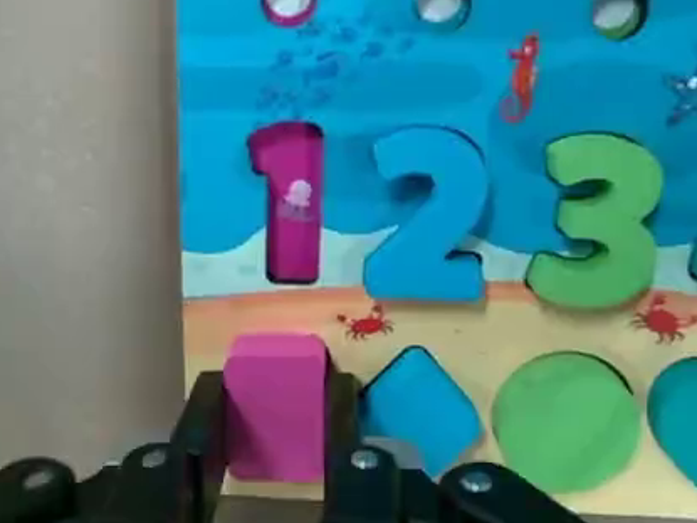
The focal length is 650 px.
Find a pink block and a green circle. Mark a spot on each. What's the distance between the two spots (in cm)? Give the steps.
Pink block: pixel (274, 372), depth: about 14.4 cm
Green circle: pixel (566, 412), depth: about 15.5 cm
Offset in the image plane: about 7.0 cm
Depth offset = 15.5 - 14.4 = 1.1 cm
Total distance = sqrt(offset in the image plane^2 + depth offset^2) = sqrt(7.0^2 + 1.1^2) = 7.1 cm
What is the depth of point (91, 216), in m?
0.159
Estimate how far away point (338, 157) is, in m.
0.144
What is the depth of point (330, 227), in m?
0.149
